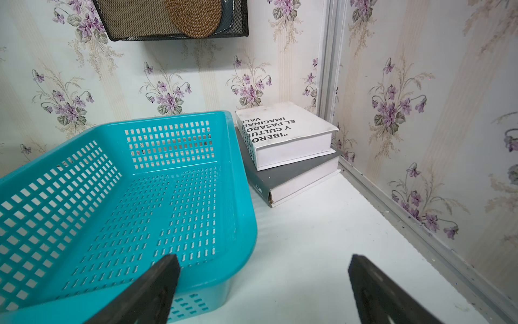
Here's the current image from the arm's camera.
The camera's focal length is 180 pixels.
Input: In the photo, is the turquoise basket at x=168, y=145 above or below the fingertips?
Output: above
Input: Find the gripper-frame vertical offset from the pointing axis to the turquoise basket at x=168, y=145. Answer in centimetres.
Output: 6.0 down
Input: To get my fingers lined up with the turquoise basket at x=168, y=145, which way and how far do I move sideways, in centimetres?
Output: 20.3 left
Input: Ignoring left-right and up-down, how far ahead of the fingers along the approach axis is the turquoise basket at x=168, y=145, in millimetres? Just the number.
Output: 301
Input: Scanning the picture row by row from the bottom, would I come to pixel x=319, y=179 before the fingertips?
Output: no
